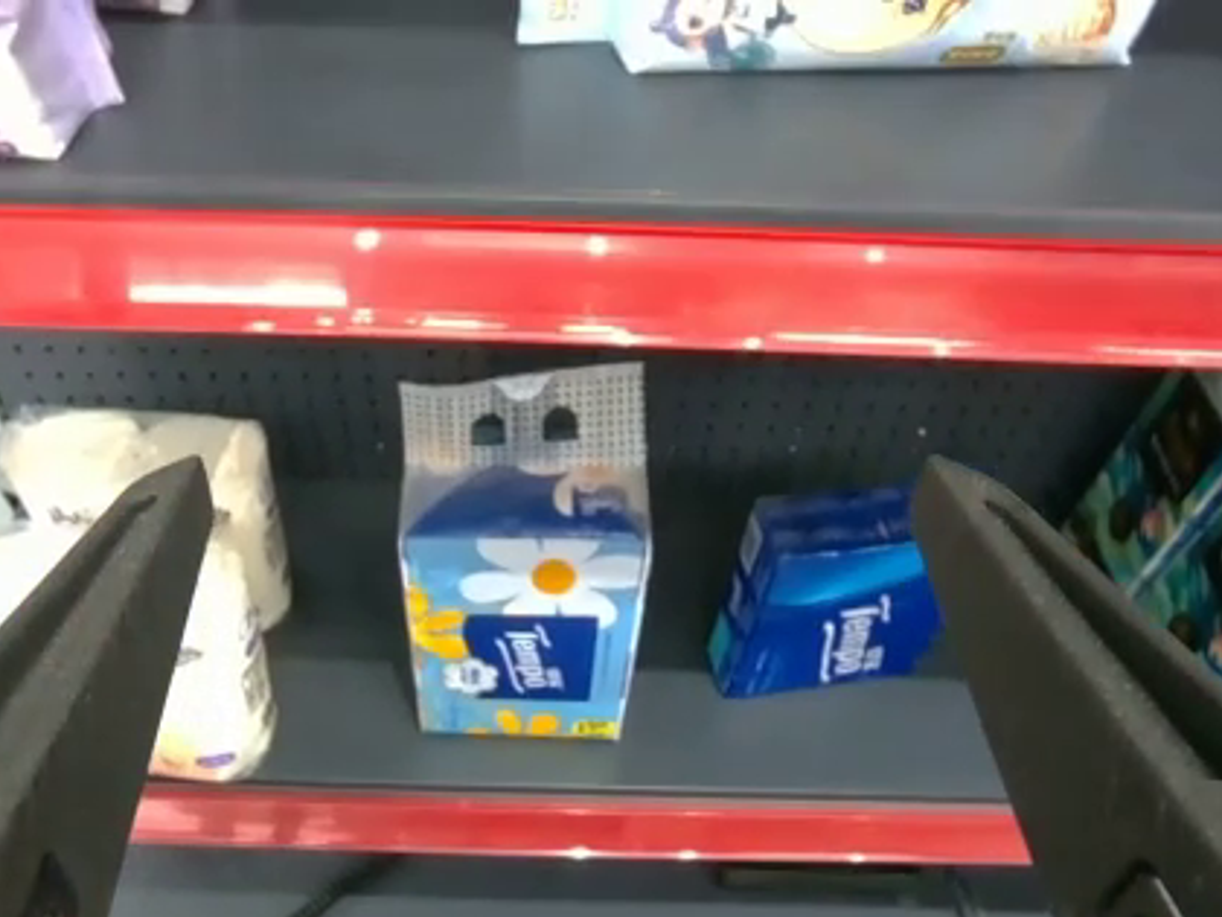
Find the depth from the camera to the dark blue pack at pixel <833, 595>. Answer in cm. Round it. ~58 cm.
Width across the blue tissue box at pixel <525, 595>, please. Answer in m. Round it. ~0.13 m.
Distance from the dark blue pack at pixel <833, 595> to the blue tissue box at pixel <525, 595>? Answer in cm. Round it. ~20 cm.
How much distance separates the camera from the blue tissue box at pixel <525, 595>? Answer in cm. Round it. ~53 cm.
